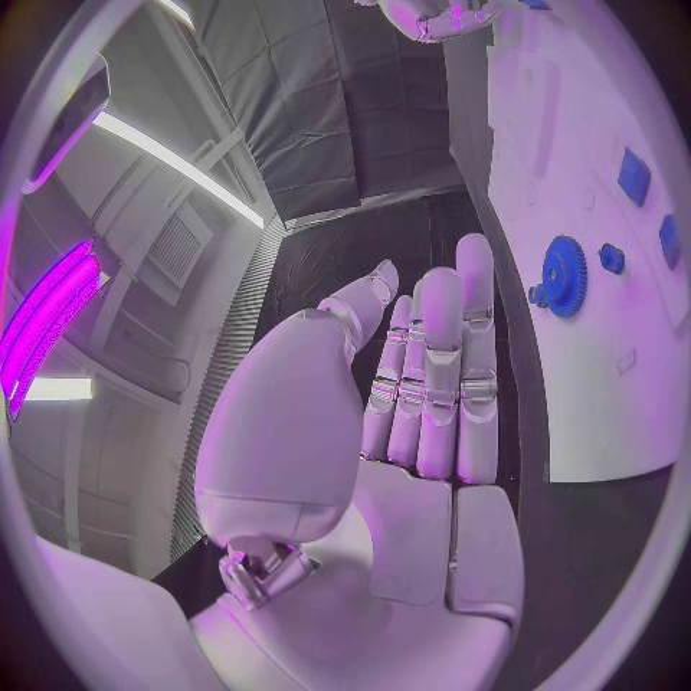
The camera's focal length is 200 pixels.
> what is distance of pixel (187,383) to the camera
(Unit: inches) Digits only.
48.2
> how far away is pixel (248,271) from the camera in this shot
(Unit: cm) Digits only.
154.1
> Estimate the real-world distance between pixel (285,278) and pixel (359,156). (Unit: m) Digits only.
0.743
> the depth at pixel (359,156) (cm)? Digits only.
84.8
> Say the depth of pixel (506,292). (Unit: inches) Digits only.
9.0
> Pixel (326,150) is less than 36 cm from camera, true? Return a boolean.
false
